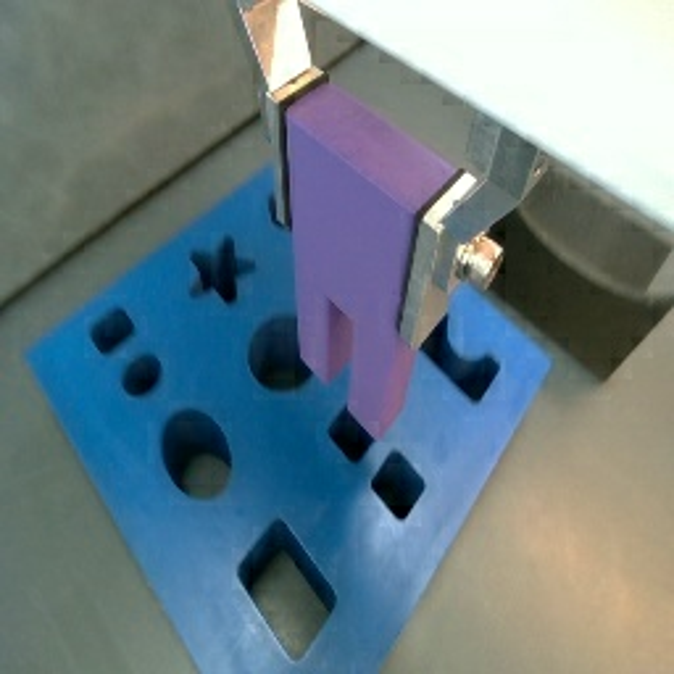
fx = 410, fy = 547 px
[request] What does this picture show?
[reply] A metal gripper holds a purple two-pronged block above a blue board with variously shaped holes, resting on a grey surface.
[request] From where this photo was taken, how far away is the blue board at (159, 567)?
[reply] 192 mm
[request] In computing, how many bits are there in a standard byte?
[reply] A standard byte has eight bits.
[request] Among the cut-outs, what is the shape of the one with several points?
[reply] It is shaped like a star.
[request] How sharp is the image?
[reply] It is a little soft and grainy, but the main objects are clear.
